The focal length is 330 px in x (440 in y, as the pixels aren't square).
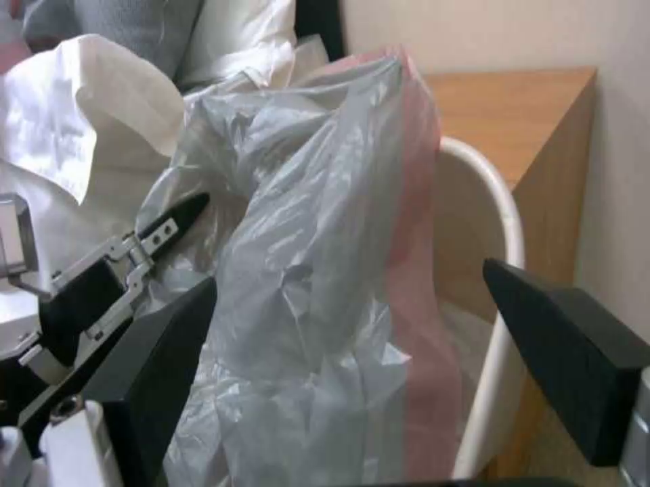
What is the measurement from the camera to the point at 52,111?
1.151 feet

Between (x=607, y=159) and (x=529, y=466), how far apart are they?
39.9 cm

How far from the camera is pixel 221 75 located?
2.090 feet

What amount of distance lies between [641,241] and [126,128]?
0.745m

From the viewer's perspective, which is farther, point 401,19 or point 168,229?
point 401,19

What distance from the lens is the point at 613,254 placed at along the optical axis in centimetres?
54.7

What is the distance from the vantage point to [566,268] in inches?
21.60

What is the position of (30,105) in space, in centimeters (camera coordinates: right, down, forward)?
(-33.3, -12.0, 36.6)

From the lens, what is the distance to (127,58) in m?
0.372

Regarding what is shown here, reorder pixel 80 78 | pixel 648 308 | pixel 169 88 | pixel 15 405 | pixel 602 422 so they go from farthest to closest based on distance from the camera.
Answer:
pixel 648 308 → pixel 169 88 → pixel 80 78 → pixel 15 405 → pixel 602 422

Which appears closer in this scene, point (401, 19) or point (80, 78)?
point (80, 78)

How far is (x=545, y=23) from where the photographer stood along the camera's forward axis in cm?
49.0

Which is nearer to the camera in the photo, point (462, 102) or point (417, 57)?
point (462, 102)

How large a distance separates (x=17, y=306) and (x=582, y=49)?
0.673 meters

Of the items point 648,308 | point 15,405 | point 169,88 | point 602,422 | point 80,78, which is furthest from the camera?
point 648,308

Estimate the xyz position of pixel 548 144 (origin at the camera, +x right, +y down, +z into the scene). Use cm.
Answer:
(24.2, -8.3, 35.3)

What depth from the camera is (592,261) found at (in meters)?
0.573

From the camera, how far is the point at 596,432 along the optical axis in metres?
0.075

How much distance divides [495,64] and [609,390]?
23.54 inches

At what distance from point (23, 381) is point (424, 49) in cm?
68.0

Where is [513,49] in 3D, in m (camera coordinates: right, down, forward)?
(0.309, -0.243, 0.533)

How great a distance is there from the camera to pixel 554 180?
1.304 feet

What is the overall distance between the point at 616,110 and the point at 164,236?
608 millimetres
